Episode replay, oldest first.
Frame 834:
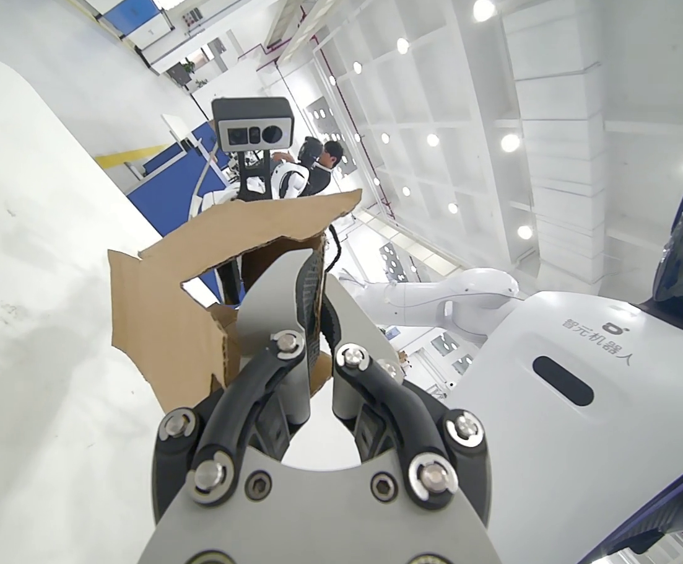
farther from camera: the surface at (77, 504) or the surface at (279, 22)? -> The surface at (279, 22).
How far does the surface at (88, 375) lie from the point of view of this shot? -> 10.6in.
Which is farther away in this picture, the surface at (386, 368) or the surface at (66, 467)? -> The surface at (66, 467).
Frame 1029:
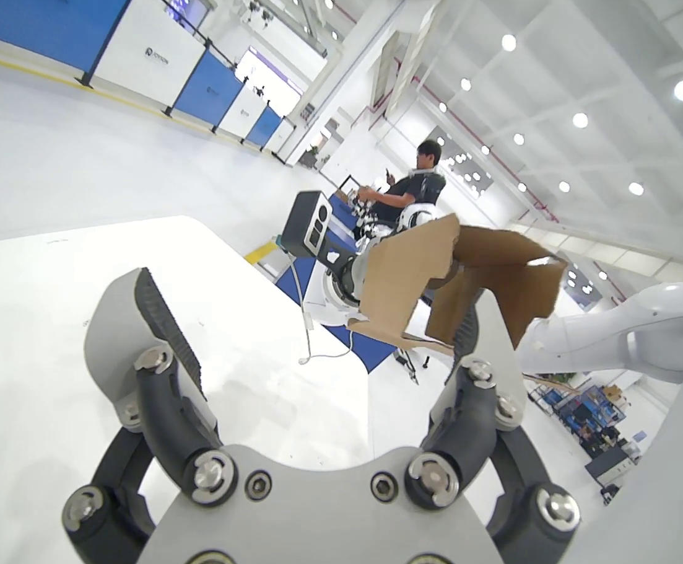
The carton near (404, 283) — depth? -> 8.5in.
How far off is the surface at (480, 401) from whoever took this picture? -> 3.2in.
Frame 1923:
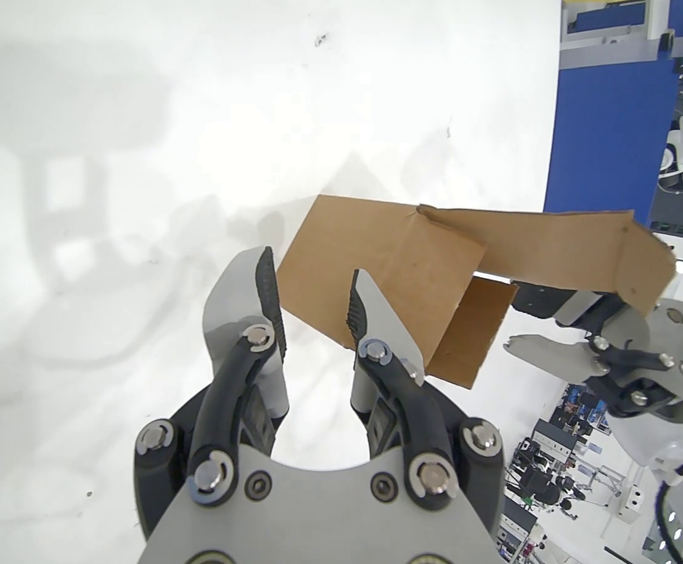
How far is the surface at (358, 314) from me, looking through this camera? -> 4.4in.
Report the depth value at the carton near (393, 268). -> 5.9in.
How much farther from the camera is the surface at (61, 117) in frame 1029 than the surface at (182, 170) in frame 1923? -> 68.4in.
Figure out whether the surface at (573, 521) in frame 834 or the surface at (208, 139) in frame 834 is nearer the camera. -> The surface at (573, 521) in frame 834.
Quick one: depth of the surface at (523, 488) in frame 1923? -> 204.9in.
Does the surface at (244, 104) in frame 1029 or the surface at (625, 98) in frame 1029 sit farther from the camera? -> The surface at (244, 104) in frame 1029.
